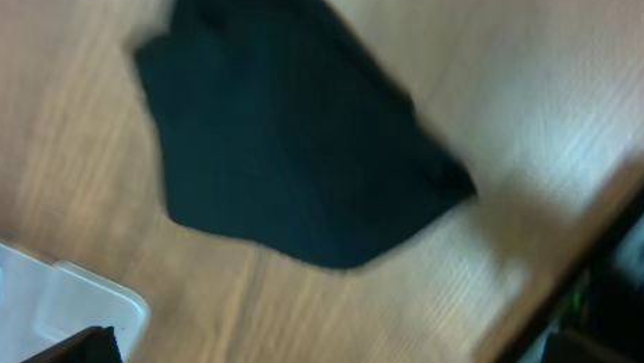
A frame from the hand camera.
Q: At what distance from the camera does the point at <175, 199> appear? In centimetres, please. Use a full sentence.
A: The depth of the point at <175, 199> is 31.6 centimetres.
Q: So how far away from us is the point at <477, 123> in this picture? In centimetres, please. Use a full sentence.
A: The point at <477, 123> sits 28.4 centimetres from the camera.
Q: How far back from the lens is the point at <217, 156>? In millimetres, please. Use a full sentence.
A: The z-distance from the camera to the point at <217, 156> is 303 millimetres.
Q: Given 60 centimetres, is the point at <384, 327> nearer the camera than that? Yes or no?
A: Yes.
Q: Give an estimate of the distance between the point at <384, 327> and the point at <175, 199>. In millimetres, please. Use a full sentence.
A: Going straight from the point at <384, 327> to the point at <175, 199> covers 180 millimetres.
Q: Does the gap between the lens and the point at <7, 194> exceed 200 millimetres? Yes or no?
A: Yes.
